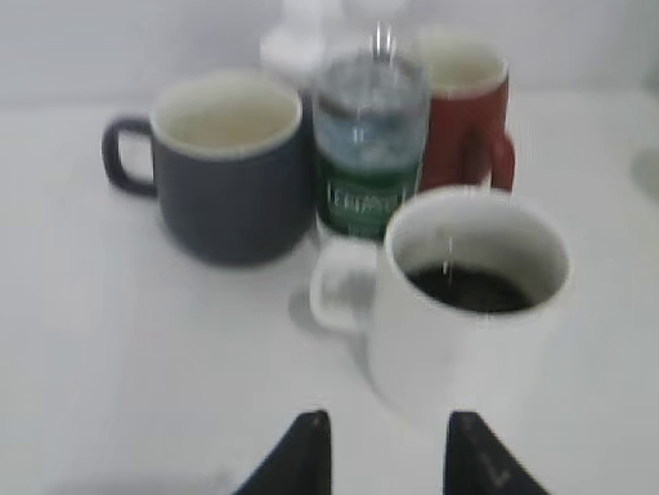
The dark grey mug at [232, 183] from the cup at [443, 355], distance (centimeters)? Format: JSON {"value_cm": 14.2}
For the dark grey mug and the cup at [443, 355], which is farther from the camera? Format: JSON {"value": "dark grey mug"}
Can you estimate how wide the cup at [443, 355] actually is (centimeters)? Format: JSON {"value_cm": 11.0}
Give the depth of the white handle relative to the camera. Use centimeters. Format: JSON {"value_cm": 28.6}
